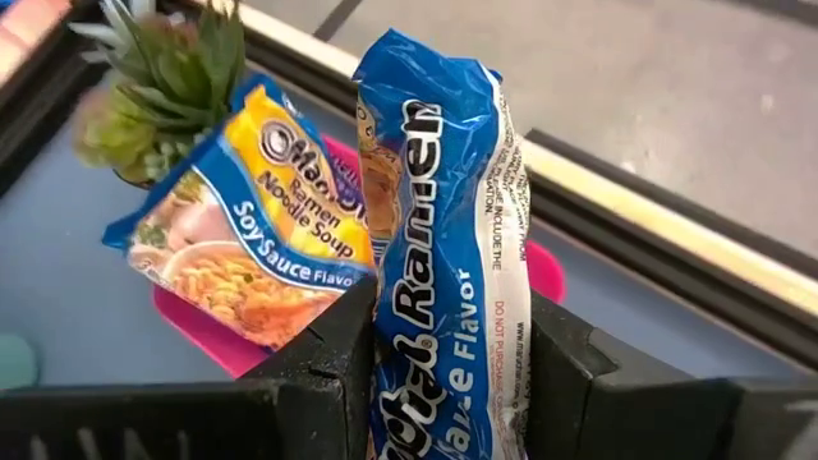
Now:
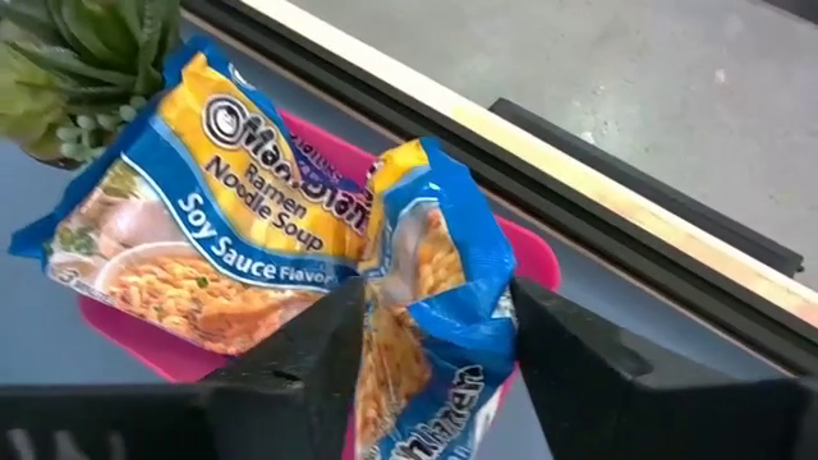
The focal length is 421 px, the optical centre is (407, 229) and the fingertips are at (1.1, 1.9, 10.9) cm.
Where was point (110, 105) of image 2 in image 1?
[187, 135]
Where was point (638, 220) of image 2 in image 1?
[656, 228]
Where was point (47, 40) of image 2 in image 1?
[144, 84]
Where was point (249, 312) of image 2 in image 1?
[285, 308]
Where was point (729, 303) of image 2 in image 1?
[750, 305]
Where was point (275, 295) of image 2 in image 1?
[308, 295]
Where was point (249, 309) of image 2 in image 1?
[285, 305]
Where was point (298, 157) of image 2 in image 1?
[335, 175]
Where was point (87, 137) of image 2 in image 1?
[167, 161]
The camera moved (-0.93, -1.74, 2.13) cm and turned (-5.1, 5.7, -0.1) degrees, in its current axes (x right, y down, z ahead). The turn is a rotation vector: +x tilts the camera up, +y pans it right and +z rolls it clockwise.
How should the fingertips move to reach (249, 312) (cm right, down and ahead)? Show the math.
Same point in image 1: (285, 308)
Lens distortion: small
Corrected for the turn = (285, 308) rotated by (5.1, -5.7, 0.1) degrees = (240, 272)
Shift in y = 272 − 312 = -40 px
Pixels from centre = 272 − 229 = 43 px
Depth = (focal length × move down − pixels from centre × move ahead) / shift = (421 × (-1.74) − 43 × 2.13) / (-40) = (-732.54 − 91.59) / (-40) = -824.13 / (-40) = 20.6 cm
Right of the camera = (x − centre x) × depth / focal length = (249 − 407) × 20.6 / 421 = -7.7 cm
Down from the camera = (y − centre y) × depth / focal length = (312 − 229) × 20.6 / 421 = 4.1 cm
Offset = (right, down, depth) − fingertips = (-7.7, 4.1, 20.6) − (1.1, 1.9, 10.9) = (-8.8, 2.2, 9.7) cm
Would the fingertips close on that exact spot? no
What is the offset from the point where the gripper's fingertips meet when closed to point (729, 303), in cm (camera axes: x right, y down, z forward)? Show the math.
Same point in image 1: (750, 305)
Lens distortion: small
Corrected for the turn = (750, 305) rotated by (5.1, -5.7, 0.1) degrees = (682, 263)
Shift in x = 682 − 729 = -47 px
Pixels from centre = 682 − 407 = 275 px
Depth = (focal length × move right − pixels from centre × move ahead) / shift = (421 × (-0.93) − 275 × 2.13) / (-47) = (-391.53 − 585.75) / (-47) = -977.28 / (-47) = 20.8 cm
Right of the camera ≈ 16.1 cm
Down from the camera ≈ 3.7 cm
Offset = (right, down, depth) − fingertips = (16.1, 3.7, 20.8) − (1.1, 1.9, 10.9) = (15.0, 1.8, 9.9) cm
Would the fingertips close on that exact spot? no
